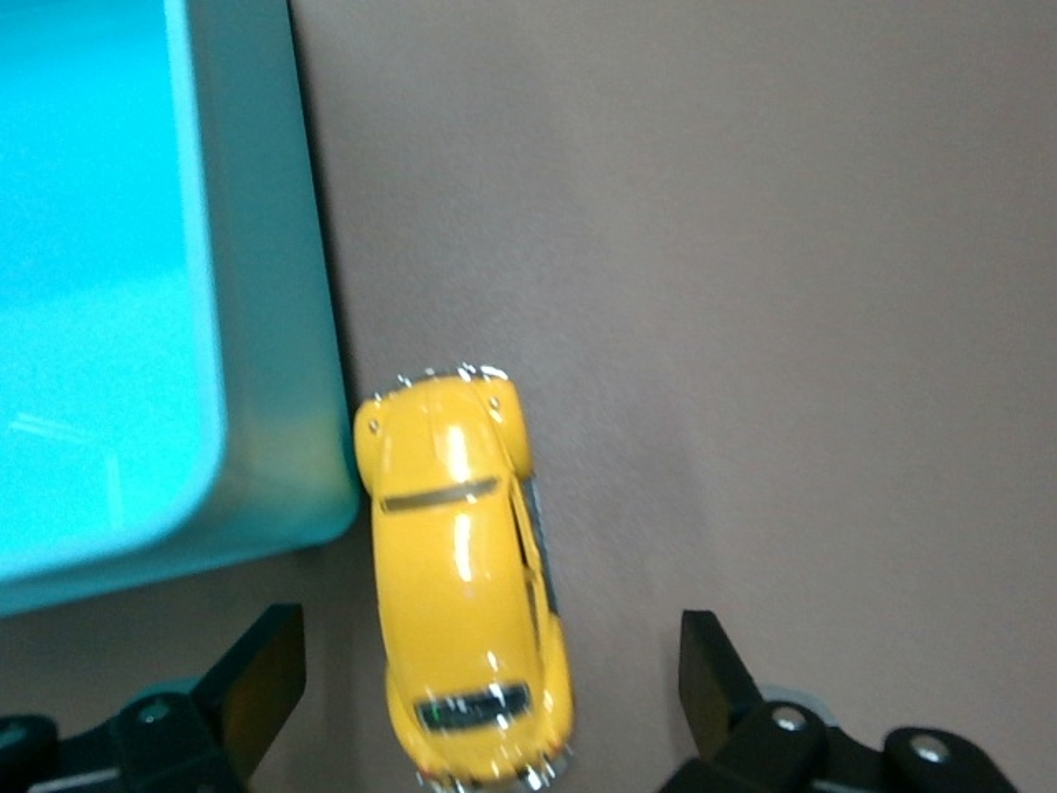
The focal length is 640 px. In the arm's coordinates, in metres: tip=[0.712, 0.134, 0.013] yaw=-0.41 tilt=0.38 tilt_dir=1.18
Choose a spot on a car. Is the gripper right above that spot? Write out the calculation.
Car: pixel (479, 684)
Where the gripper would land: (493, 645)
Gap right in the picture ≈ -0.002 m
Gap up in the picture ≈ -0.008 m
Picture right, in the arm's axes = (cos(yaw), sin(yaw)) = (cos(-0.41), sin(-0.41)) = (0.917, -0.399)
Picture up, in the arm's axes = (-sin(yaw), cos(yaw)) = (0.399, 0.917)
Move = gap right * picture right + gap up * picture up = -0.002 * (0.917, -0.399) + (-0.008) * (0.399, 0.917) = (-0.005, -0.007) m
Target = tip + move = (0.712, 0.134) + (-0.005, -0.007) = (0.707, 0.127) m
Length of the move = sqrt((-0.005)^2 + (-0.007)^2) = 0.009 m
Lined up (within 0.02 m)? 0.009 < 0.02, so yes
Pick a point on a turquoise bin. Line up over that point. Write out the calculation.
Turquoise bin: pixel (174, 412)
Where the gripper would land: (493, 645)
Gap right in the picture ≈ -0.101 m
Gap up in the picture ≈ 0.069 m
Picture right, in the arm's axes = (cos(yaw), sin(yaw)) = (cos(-0.41), sin(-0.41)) = (0.917, -0.399)
Picture up, in the arm's axes = (-sin(yaw), cos(yaw)) = (0.399, 0.917)
Move = gap right * picture right + gap up * picture up = -0.101 * (0.917, -0.399) + 0.069 * (0.399, 0.917) = (-0.065, 0.104) m
Target = tip + move = (0.712, 0.134) + (-0.065, 0.104) = (0.647, 0.238) m
Length of the move = sqrt((-0.065)^2 + 0.104^2) = 0.123 m
Lined up to begin with (within 0.02 m)? 0.123 >= 0.02, so no
